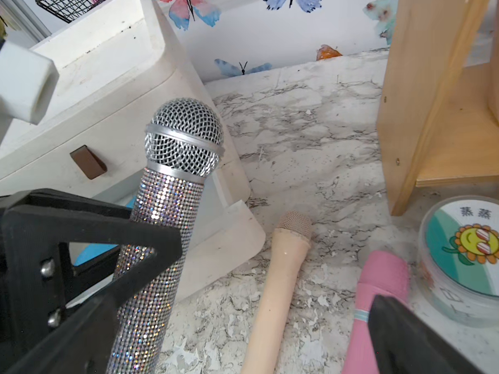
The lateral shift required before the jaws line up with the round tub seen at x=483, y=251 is 19.8 centimeters right.
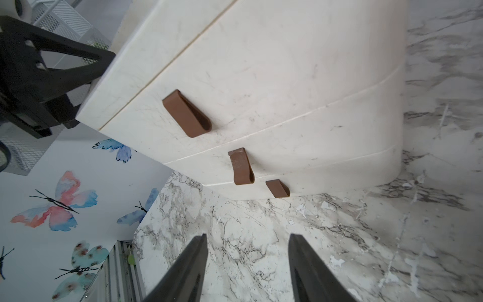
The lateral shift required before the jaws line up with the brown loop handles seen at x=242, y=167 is 0.2 centimeters left.
